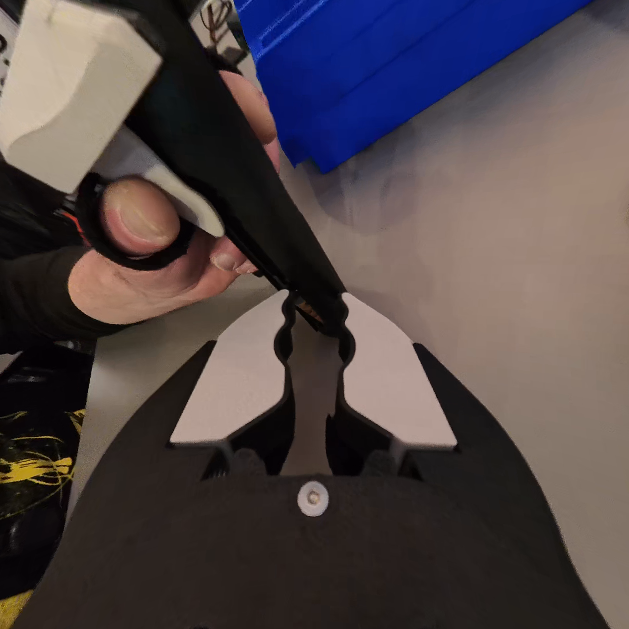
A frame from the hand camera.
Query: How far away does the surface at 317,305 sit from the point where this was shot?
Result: 0.145 meters.
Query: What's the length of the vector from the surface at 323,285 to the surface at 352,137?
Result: 0.162 meters.
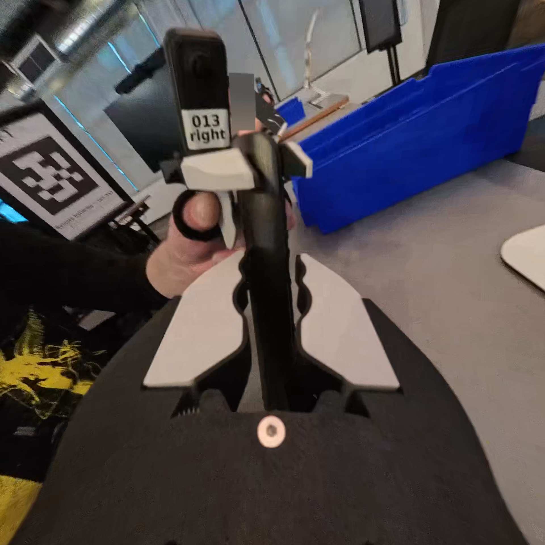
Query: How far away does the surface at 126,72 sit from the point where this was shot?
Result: 3.962 meters.
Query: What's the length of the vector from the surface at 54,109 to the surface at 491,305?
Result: 6.567 meters.
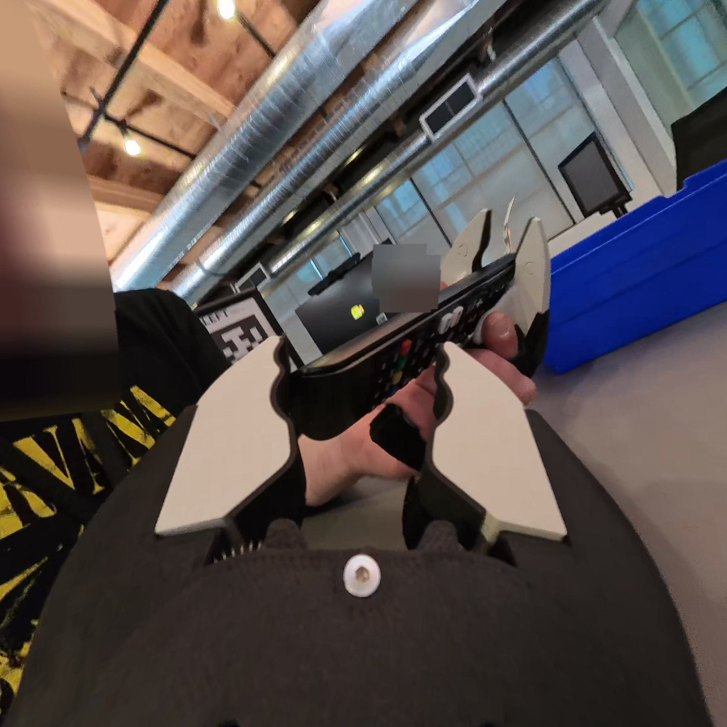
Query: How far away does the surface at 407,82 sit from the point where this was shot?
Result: 2.792 meters.
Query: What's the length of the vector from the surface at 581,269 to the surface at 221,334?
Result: 0.785 meters.
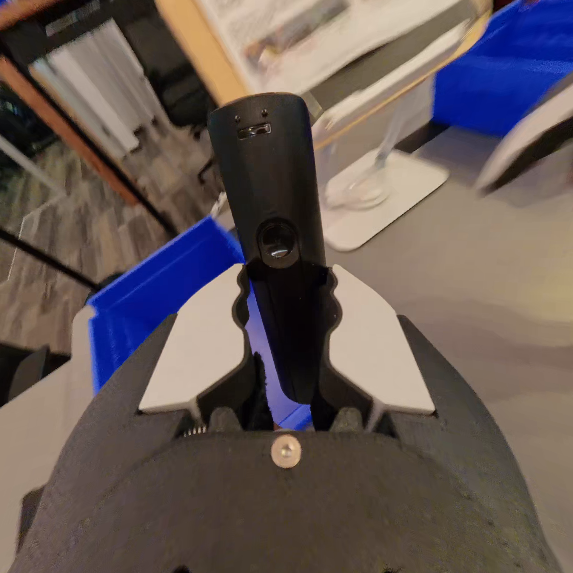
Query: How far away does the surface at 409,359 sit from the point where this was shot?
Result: 0.073 meters.
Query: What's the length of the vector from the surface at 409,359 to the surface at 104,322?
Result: 0.387 meters.
